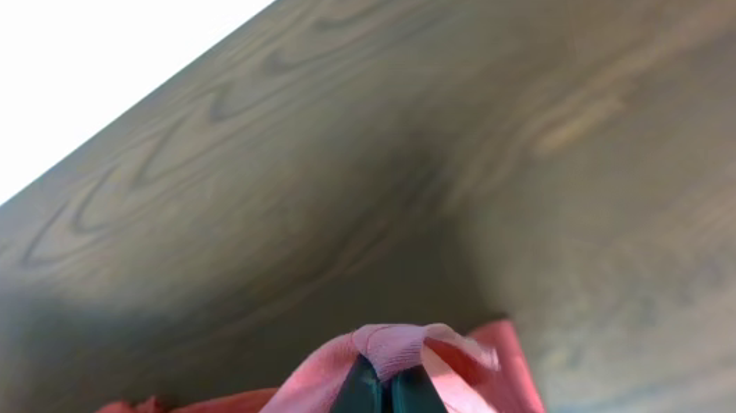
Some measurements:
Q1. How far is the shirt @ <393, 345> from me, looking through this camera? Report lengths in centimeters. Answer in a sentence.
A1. The range from the camera to the shirt @ <393, 345> is 8.8 centimeters.

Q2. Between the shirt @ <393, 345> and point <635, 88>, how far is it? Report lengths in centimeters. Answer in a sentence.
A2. The direct distance between point <635, 88> and the shirt @ <393, 345> works out to 43.1 centimeters.

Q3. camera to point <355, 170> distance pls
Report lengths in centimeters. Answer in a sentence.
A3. The distance from the camera to point <355, 170> is 49.2 centimeters.

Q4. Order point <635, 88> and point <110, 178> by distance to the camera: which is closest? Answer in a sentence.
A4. Weighing point <635, 88> against point <110, 178> for camera distance, the nearer is point <635, 88>.

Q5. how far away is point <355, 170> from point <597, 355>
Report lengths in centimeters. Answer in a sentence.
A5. The segment joining point <597, 355> and point <355, 170> has a length of 29.4 centimeters.

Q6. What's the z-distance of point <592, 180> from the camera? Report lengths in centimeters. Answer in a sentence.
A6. Point <592, 180> lies at roughly 41.2 centimeters from the camera.

